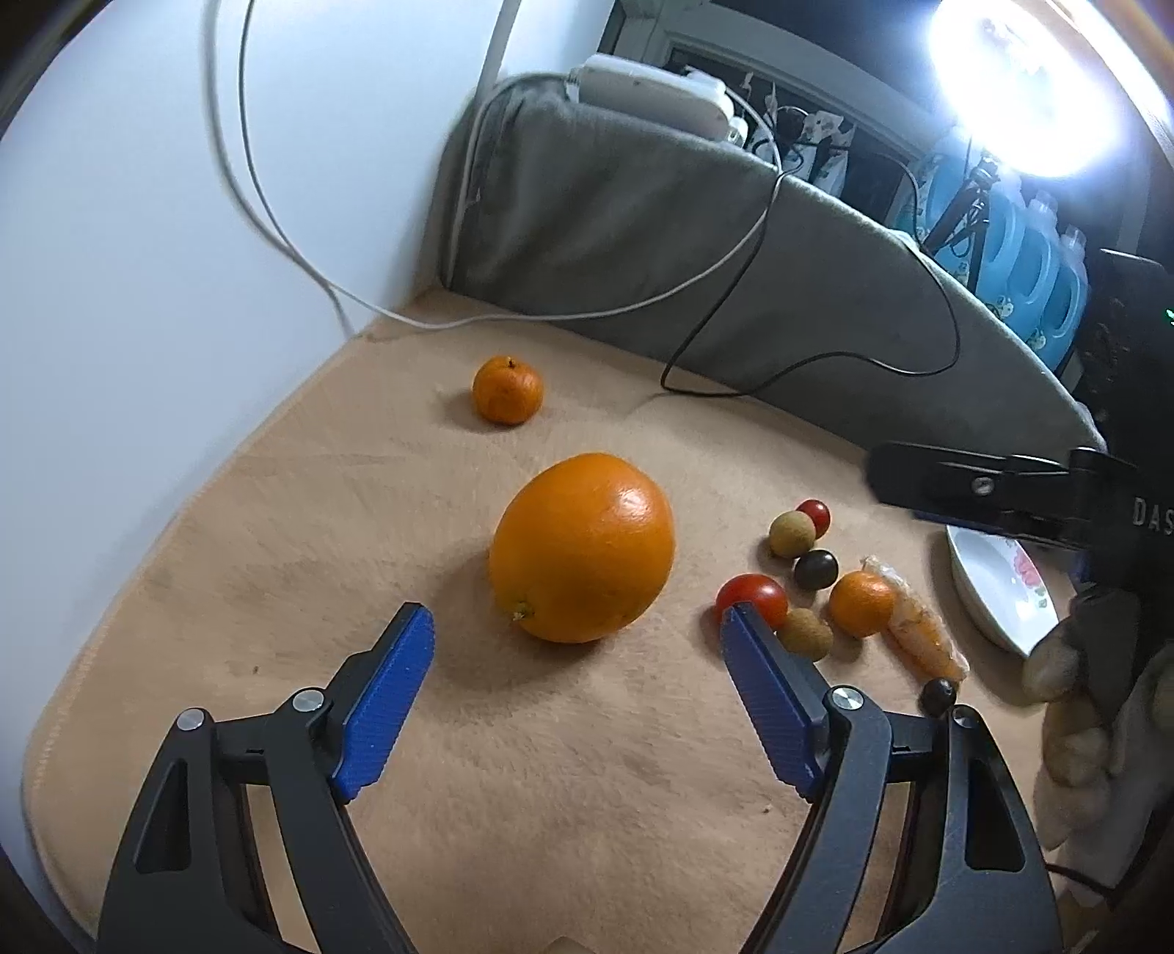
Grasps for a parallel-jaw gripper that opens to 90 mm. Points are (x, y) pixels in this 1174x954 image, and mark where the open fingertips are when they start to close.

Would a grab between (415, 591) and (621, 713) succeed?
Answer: No

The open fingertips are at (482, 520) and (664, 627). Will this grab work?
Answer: Yes

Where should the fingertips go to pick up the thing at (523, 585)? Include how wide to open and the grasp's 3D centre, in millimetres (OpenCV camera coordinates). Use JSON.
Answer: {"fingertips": [[477, 514], [685, 605]], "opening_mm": 83, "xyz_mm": [1, 26, 161]}

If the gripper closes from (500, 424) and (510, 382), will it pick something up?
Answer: Yes

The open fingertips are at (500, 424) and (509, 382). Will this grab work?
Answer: Yes

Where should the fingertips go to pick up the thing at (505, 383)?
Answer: [[433, 387], [575, 406]]

